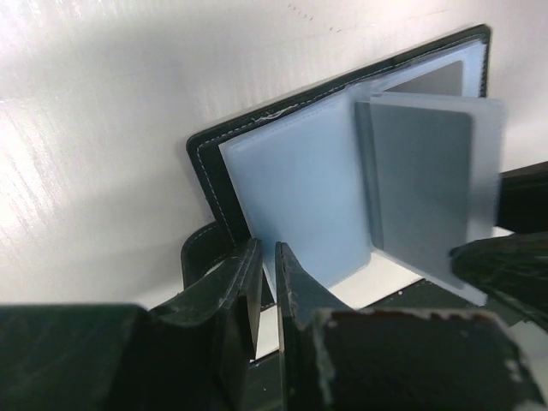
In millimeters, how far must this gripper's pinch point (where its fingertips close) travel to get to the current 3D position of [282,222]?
13

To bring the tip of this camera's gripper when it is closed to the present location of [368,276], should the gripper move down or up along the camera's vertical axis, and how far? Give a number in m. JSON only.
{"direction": "down", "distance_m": 0.027}

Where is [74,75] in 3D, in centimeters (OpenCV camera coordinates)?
(-6.5, -4.3, 10.7)

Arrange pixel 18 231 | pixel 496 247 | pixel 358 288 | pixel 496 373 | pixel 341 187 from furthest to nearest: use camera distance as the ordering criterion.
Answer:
pixel 358 288 > pixel 341 187 > pixel 18 231 > pixel 496 247 > pixel 496 373

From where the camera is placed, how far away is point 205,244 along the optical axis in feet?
0.49

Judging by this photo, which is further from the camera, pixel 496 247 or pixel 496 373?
pixel 496 247

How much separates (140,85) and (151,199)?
4.3 centimetres

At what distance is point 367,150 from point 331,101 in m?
0.03

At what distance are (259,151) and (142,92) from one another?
1.87 inches

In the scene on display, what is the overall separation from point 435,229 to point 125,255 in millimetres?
131

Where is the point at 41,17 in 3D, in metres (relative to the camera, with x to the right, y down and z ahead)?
(-0.070, -0.056, 0.098)

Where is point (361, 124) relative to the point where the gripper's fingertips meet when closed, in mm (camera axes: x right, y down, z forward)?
(42, -54, 0)

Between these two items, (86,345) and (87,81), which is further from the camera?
(87,81)

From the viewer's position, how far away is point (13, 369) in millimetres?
30

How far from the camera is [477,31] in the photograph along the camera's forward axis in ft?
0.53

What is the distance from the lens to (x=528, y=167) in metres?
0.12

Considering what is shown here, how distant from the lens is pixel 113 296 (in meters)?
0.14

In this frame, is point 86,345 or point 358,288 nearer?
point 86,345

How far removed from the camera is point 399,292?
0.23m

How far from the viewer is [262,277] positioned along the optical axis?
158 mm

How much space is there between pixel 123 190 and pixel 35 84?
0.143 feet

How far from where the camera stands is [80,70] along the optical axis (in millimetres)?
107

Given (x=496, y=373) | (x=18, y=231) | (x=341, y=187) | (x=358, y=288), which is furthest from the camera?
(x=358, y=288)

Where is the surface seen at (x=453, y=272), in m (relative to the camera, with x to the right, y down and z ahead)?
(0.059, 0.021, 0.112)

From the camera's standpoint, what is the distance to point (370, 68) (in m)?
0.15

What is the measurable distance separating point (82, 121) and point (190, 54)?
4.4 centimetres

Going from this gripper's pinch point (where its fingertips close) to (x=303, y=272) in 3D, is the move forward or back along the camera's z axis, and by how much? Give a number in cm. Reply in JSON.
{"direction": "back", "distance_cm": 4.8}
